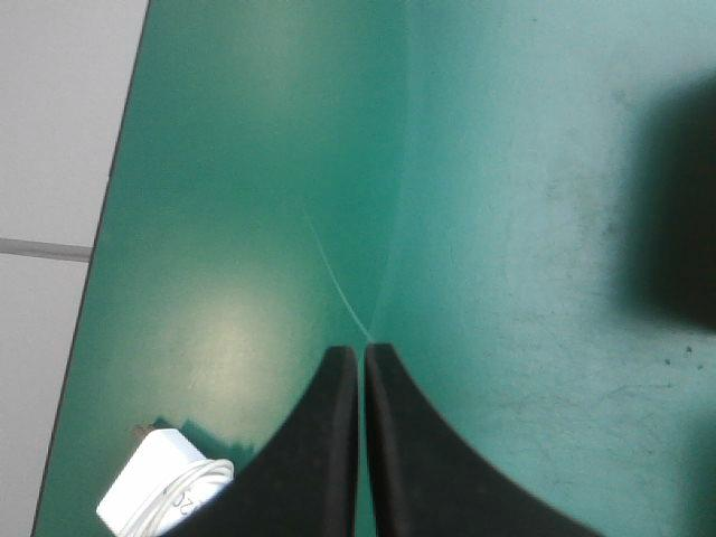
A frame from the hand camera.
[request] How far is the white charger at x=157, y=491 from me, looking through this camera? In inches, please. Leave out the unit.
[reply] 12.0
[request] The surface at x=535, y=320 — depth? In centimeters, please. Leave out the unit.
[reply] 31.5
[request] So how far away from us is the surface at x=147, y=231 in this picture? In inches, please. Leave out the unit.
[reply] 14.2
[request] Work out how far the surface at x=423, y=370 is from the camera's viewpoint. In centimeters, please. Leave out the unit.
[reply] 32.1
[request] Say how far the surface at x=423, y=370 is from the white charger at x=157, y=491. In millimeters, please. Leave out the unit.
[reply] 160
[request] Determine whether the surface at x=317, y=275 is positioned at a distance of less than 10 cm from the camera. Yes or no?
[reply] No.
